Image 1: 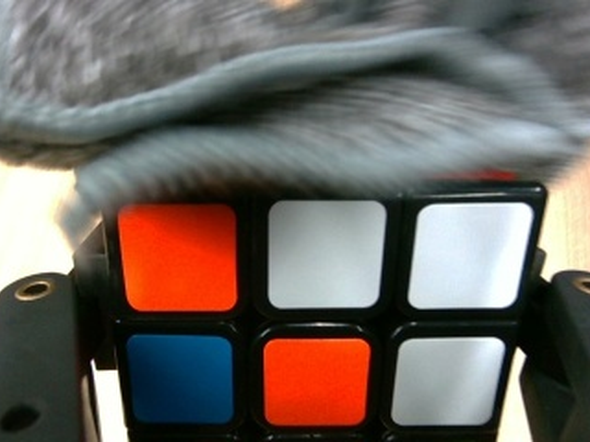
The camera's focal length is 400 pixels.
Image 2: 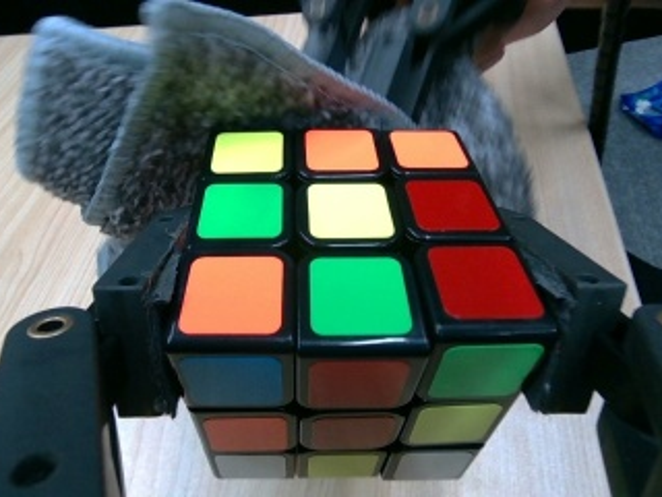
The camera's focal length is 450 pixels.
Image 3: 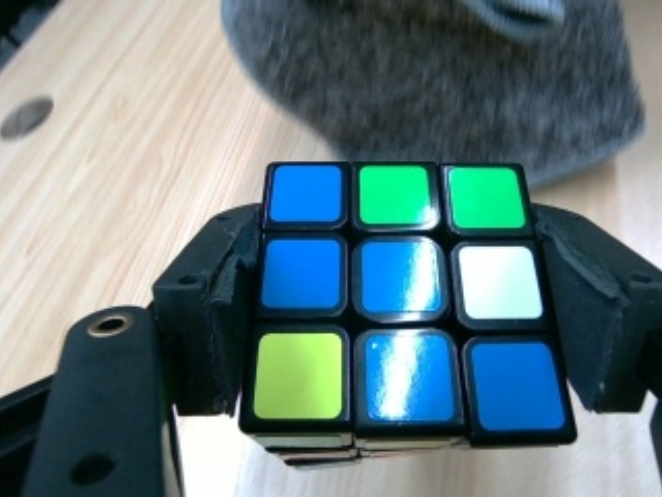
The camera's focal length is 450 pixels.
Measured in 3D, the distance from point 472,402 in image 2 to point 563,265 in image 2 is 2.8 cm.
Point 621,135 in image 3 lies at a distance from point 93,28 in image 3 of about 46.4 cm.
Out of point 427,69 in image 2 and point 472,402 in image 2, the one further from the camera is point 427,69 in image 2.
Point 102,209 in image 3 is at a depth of 29.5 cm.
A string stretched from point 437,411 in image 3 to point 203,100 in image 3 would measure 31.0 cm.
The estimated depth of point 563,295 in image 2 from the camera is 7.3 cm.
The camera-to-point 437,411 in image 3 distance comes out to 6.7 cm.
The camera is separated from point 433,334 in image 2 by 6.7 cm.
